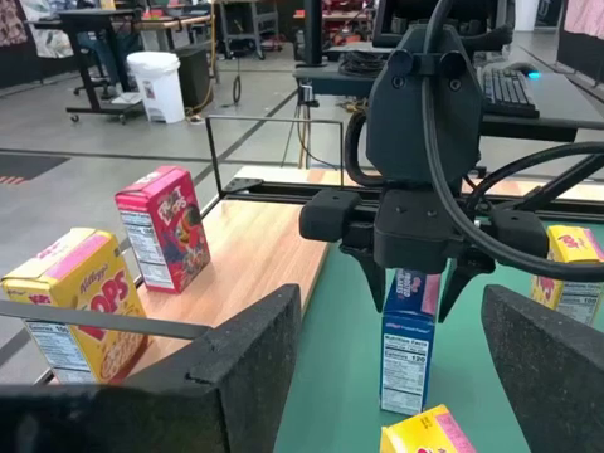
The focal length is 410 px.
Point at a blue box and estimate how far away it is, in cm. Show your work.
Position in the image: (409, 308)
Edge pixels: (381, 339), (432, 345)
Size in the image = √((432 - 381)² + (345 - 339)²) = 51 px
True size ≈ 4.1 cm
Distance from the camera = focal length · true size / size in the image = 410 · 4.1 / 51 = 33.0 cm
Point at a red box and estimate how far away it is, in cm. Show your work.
Position in the image: (157, 205)
Edge pixels: (148, 174), (184, 288)
Size in the image = √((184 - 148)² + (288 - 174)²) = 120 px
True size ≈ 13.1 cm
Distance from the camera = focal length · true size / size in the image = 410 · 13.1 / 120 = 44.8 cm
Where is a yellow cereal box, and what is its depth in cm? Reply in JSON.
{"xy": [73, 277], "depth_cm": 29.6}
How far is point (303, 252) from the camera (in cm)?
52.9
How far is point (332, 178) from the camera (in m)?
0.798
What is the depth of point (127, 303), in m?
0.354
